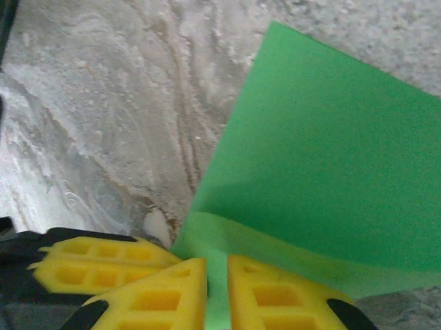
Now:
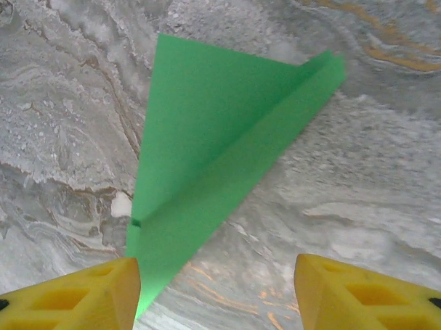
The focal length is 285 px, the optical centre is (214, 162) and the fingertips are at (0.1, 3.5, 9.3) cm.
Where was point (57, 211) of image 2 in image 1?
[92, 194]
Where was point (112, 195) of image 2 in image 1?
[149, 208]
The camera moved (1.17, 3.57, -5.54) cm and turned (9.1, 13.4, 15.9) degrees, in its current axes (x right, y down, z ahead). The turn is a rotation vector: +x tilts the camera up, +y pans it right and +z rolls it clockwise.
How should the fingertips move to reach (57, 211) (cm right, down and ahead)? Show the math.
Same point in image 1: (92, 194)
Lens distortion: small
Corrected for the turn = (92, 194) rotated by (-9.1, -13.4, -15.9) degrees = (19, 298)
Disparity in y = 298 − 211 = 87 px
Pixels from centre = 298 − 162 = 136 px
Depth = (focal length × move down − pixels from centre × move ahead) ÷ disparity = (285 × 3.57 − 136 × (-5.54)) ÷ 87 = (1017.45 − (-753.44)) ÷ 87 = 1770.89 ÷ 87 = 20.4 cm
Right of the camera ≈ -11.5 cm
Down from the camera ≈ 3.5 cm
From the fingertips = (right, down, depth) − fingertips = (-11.5, 3.5, 20.4) − (0.1, 3.5, 9.3) = (-11.6, 0.0, 11.1) cm
Between the fingers? no
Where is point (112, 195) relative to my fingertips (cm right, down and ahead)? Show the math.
Same point in image 1: (149, 208)
Lens distortion: small
Corrected for the turn = (149, 208) rotated by (-9.1, -13.4, -15.9) degrees = (94, 290)
Disparity in y = 290 − 195 = 95 px
Pixels from centre = 290 − 162 = 128 px
Depth = (focal length × move down − pixels from centre × move ahead) ÷ disparity = (285 × 3.57 − 128 × (-5.54)) ÷ 95 = (1017.45 − (-709.12)) ÷ 95 = 1726.57 ÷ 95 = 18.2 cm
Right of the camera = (x − centre x) × depth ÷ focal length = (112 − 214) × 18.2 ÷ 285 = -6.5 cm
Down from the camera = (y − centre y) × depth ÷ focal length = (195 − 162) × 18.2 ÷ 285 = 2.1 cm
From the fingertips = (right, down, depth) − fingertips = (-6.5, 2.1, 18.2) − (0.1, 3.5, 9.3) = (-6.6, -1.4, 8.9) cm
Between the fingers? no
